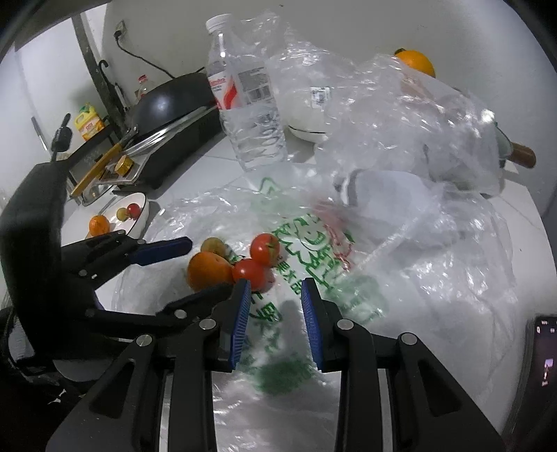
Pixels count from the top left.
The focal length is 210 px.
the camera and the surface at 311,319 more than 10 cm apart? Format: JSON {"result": false}
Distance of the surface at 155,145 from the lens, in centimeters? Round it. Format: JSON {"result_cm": 34}
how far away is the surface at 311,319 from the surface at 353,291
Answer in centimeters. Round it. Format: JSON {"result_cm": 7}
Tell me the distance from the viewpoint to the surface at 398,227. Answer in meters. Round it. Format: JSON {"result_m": 0.13}
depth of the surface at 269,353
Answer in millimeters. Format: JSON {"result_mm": 135}
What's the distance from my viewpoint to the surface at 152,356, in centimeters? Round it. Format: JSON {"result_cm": 6}
